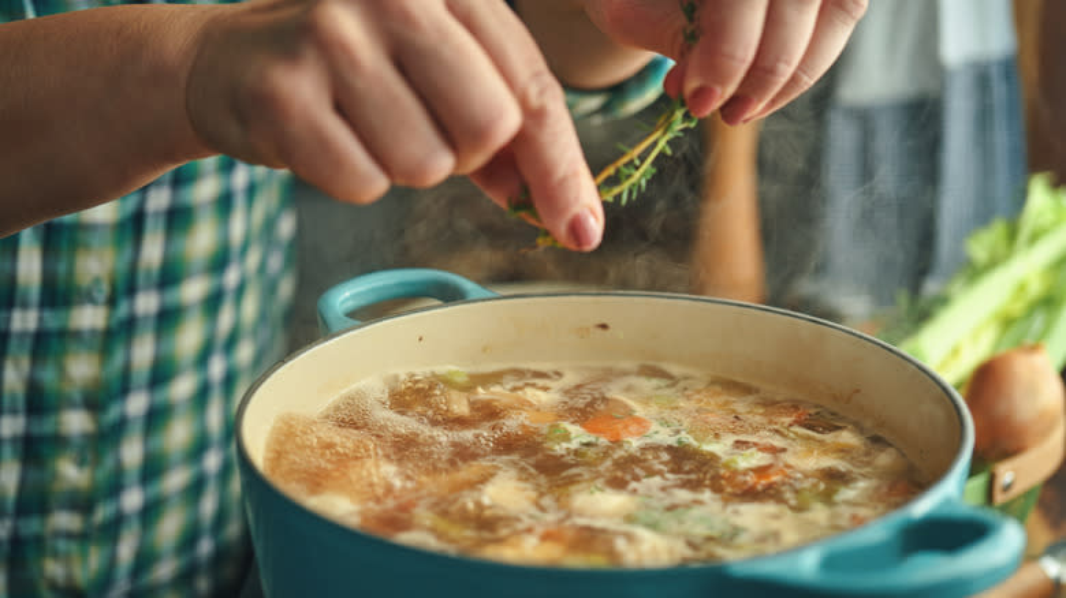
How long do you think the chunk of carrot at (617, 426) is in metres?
0.029 m
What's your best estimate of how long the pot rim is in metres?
0.227 m
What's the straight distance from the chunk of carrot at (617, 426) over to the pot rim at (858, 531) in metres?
0.159 m
